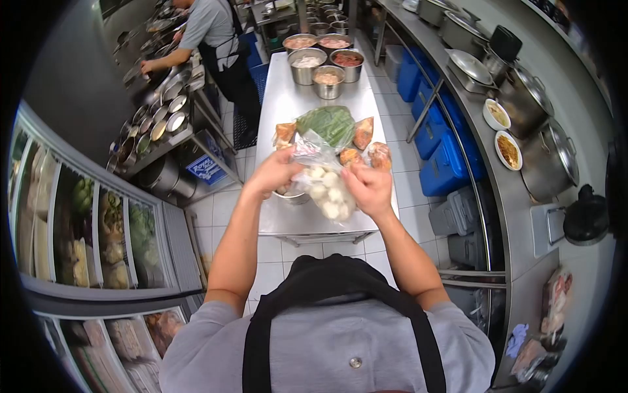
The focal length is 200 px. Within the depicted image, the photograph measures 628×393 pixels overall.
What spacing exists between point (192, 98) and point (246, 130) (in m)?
0.855

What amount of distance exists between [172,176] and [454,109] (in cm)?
201.0

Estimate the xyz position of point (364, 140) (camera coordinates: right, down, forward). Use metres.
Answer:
(0.174, -0.168, 0.701)

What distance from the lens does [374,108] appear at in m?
0.808

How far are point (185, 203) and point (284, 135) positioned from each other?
1405 mm

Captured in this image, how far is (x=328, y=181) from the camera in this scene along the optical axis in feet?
1.202

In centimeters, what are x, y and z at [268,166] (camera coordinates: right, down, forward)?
(-8.7, -3.7, 35.4)

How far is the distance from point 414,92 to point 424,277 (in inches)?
69.91

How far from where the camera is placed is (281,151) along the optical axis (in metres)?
0.384

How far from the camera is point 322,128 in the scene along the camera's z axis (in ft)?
2.126

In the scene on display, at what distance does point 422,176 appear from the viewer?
1529 millimetres

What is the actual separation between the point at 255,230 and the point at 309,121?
462mm

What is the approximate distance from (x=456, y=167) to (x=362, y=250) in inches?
34.27

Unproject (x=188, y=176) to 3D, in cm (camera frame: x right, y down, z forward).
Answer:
(-104.4, -8.9, 139.7)

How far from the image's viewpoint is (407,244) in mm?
348

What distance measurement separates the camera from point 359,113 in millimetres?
811

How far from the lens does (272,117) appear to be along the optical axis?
2339 mm

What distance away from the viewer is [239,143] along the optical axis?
177.0cm
